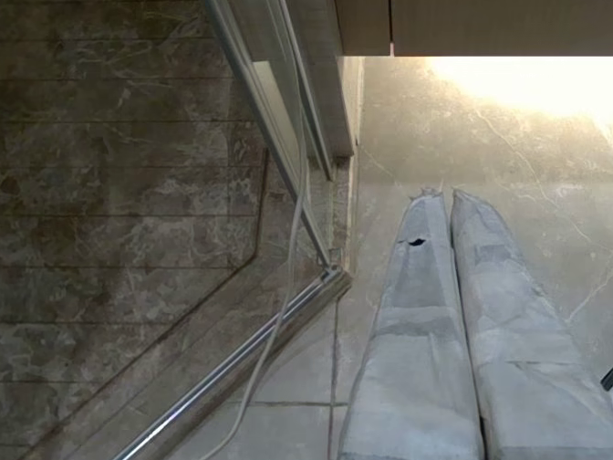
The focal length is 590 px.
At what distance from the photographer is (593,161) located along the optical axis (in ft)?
2.556

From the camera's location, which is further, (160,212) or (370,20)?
(160,212)

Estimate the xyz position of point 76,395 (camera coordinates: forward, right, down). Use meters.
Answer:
(0.718, -0.268, 0.195)

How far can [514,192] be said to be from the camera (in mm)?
778

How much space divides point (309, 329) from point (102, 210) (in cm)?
31.7

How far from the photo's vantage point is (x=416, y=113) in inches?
33.13

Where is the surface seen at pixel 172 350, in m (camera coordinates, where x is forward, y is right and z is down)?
(0.727, -0.162, 0.146)

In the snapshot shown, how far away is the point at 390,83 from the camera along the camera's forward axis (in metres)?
0.866

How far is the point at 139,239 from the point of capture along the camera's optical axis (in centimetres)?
79.1

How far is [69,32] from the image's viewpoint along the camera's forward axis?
0.937m

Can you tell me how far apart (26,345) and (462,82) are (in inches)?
26.62

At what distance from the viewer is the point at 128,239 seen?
0.792 metres

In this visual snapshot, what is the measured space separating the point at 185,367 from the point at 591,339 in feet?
1.639

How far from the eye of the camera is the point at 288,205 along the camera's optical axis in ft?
2.620

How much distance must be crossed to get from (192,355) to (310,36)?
0.395 m

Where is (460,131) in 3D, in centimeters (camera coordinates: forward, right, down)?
(82.3, 21.6, -14.0)

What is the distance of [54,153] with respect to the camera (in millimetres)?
857

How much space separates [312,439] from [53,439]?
292mm

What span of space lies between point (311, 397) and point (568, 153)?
1.590ft

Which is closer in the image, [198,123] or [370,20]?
[370,20]
